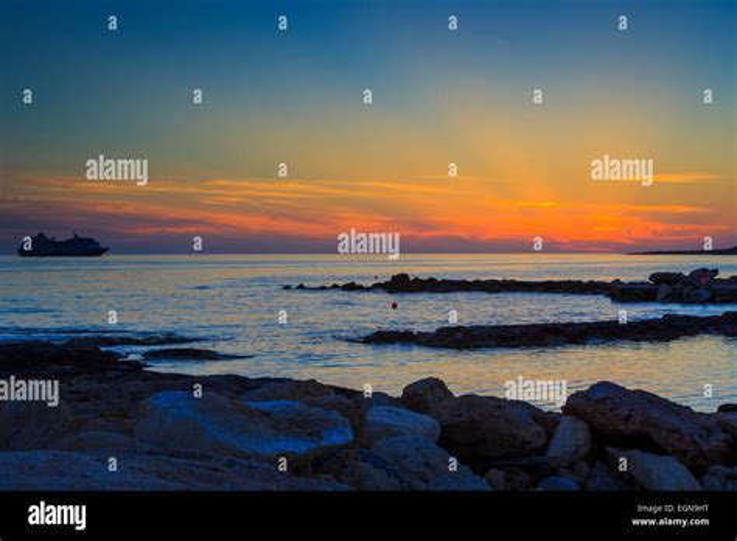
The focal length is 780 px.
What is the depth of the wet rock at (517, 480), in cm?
975.8
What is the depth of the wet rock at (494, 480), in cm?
960.9
